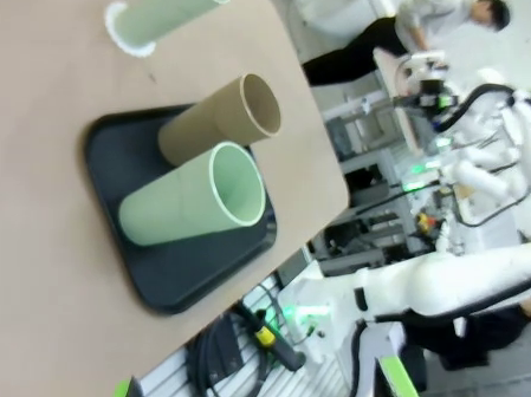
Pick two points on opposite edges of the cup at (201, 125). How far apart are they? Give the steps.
Actual span: about 17.0 cm
Opposite edges: (158, 141), (276, 99)
Span in pixels = sqrt((276 - 158)^2 + (141 - 99)^2) = 125 px
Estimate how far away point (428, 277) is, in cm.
80.7
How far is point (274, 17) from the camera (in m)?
1.030
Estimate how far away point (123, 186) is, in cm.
51.9
